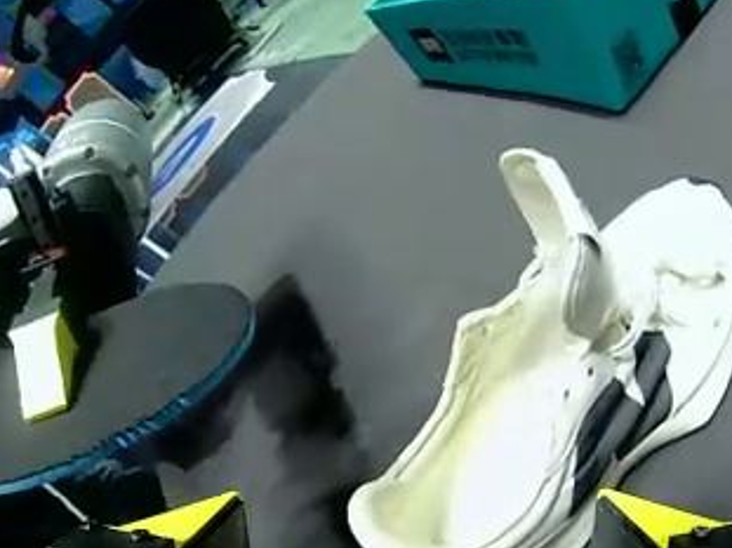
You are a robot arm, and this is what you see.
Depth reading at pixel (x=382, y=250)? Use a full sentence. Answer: In camera coordinates, pixel (x=382, y=250) has a depth of 50.9 centimeters.
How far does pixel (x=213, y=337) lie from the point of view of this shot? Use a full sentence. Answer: By my estimate, pixel (x=213, y=337) is 17.4 centimeters from the camera.
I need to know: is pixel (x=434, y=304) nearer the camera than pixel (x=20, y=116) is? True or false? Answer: true
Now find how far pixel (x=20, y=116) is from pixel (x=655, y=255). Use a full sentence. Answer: The distance from pixel (x=655, y=255) to pixel (x=20, y=116) is 795.2 centimeters.
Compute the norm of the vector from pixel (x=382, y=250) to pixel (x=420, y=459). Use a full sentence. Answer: In the real scene, pixel (x=382, y=250) and pixel (x=420, y=459) are separated by 29.7 centimeters, point to point.
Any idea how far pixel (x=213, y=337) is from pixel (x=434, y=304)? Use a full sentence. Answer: In the real scene, pixel (x=213, y=337) and pixel (x=434, y=304) are separated by 26.7 centimeters, point to point.
